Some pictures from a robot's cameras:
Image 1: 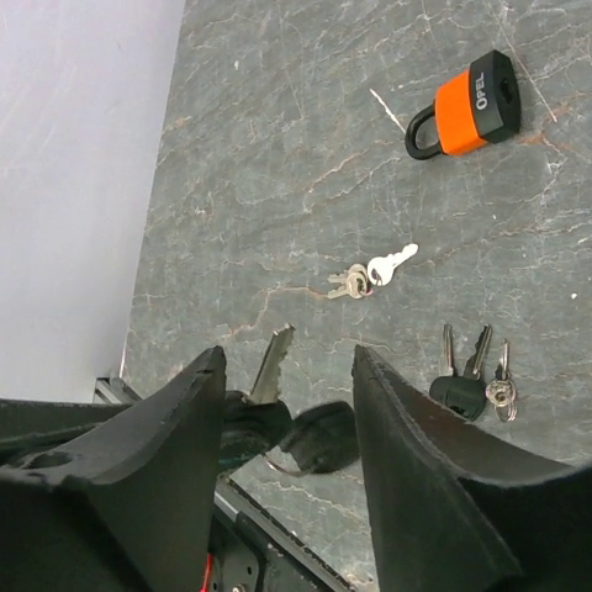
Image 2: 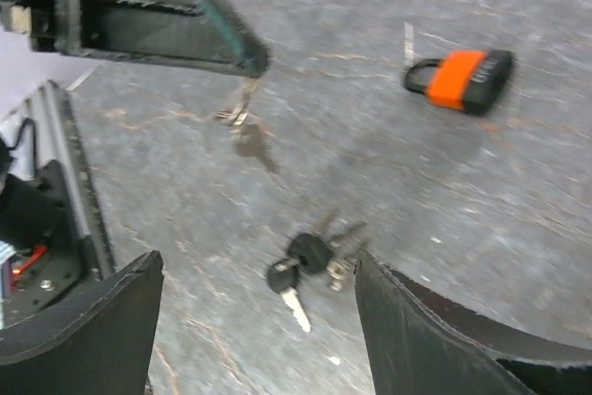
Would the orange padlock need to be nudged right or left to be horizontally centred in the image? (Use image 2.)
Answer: left
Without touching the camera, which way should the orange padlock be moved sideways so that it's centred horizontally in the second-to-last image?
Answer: left
